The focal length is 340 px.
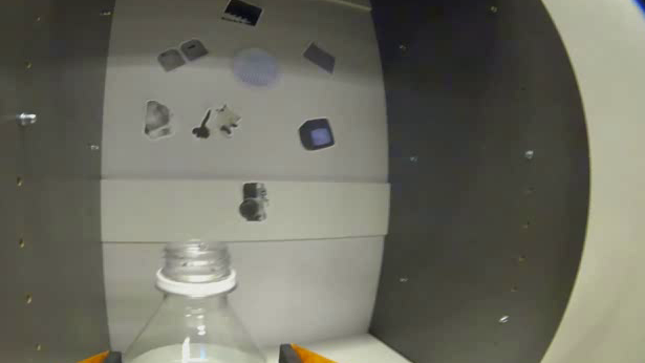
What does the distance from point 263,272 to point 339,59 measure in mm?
309

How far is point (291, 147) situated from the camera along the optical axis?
370 mm

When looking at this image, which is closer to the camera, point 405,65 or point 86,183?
point 86,183

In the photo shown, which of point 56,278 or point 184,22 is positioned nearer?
point 56,278

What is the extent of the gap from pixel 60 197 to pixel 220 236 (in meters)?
0.18

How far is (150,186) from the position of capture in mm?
296

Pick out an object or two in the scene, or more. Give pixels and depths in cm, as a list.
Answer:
- white cabinet floor (368, 362): 35.1 cm

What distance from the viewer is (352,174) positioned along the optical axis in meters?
0.40

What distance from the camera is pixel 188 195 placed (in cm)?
31.1

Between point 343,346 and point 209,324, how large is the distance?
346 mm

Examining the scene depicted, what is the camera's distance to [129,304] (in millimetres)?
286

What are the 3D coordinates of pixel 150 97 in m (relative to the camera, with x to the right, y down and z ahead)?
(-0.173, -0.105, 0.307)

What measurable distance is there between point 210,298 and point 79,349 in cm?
18.0

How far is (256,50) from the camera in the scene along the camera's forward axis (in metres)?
0.36

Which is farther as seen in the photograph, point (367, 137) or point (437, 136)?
point (367, 137)

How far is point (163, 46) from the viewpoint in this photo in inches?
12.47

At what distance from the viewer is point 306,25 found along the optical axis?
1.308ft

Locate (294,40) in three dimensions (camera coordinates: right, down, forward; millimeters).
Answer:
(-22, -199, 388)
